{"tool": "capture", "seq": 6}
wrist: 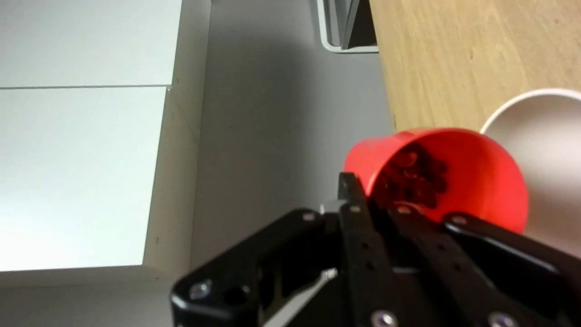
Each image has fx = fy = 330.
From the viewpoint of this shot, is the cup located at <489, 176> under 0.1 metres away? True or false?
false
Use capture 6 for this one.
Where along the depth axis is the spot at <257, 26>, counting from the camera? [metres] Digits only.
1.483
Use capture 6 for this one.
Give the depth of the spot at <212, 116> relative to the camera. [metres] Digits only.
1.307
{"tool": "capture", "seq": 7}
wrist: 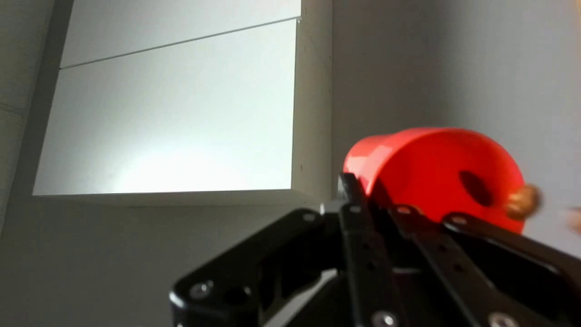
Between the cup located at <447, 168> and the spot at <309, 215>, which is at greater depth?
cup located at <447, 168>
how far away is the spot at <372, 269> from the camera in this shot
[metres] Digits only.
0.087
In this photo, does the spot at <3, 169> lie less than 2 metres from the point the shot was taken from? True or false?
true
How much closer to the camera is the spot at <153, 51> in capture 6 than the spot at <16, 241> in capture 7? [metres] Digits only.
0.521
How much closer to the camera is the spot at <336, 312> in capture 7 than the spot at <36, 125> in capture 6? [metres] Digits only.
0.785
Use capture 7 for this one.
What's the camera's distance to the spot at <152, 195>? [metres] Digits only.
1.017
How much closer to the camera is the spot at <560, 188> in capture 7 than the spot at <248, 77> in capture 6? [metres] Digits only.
0.492
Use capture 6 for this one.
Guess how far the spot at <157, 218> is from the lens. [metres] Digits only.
0.840
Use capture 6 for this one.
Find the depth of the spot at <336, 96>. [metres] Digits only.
1.341
